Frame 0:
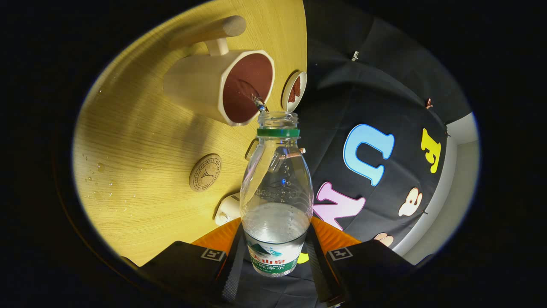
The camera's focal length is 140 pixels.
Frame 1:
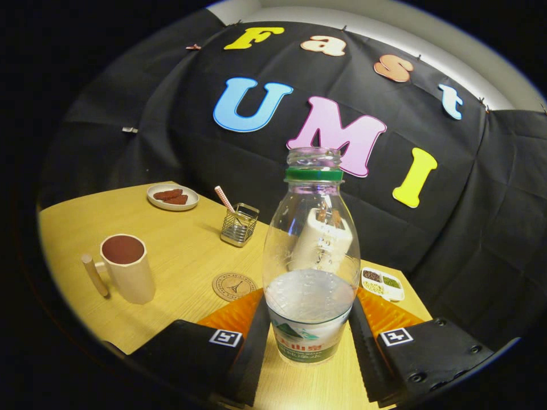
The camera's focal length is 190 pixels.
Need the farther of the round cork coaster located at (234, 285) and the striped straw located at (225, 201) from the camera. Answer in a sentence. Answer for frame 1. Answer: The striped straw lies farther out.
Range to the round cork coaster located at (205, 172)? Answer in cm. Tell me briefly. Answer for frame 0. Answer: 25.4 cm, roughly.
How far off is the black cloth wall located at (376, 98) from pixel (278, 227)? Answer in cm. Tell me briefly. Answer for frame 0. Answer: approx 94.6 cm
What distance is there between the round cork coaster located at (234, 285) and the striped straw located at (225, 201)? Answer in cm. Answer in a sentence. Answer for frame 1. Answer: I'd say 22.0 cm.
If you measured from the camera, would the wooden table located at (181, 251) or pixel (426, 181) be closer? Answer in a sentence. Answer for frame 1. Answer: The wooden table located at (181, 251) is closer to the camera.
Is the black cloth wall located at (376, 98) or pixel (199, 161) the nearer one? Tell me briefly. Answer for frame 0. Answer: Should be pixel (199, 161).
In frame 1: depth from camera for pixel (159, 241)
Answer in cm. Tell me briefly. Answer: 39.2 cm.
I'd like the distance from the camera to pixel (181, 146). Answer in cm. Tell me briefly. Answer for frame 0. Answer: Around 18.1 cm.
